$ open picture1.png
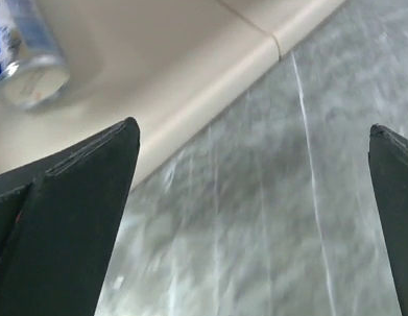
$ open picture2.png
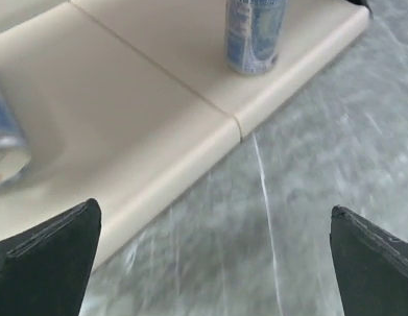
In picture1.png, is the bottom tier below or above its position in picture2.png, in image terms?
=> Above.
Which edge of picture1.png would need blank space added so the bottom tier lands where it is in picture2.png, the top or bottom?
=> Top.
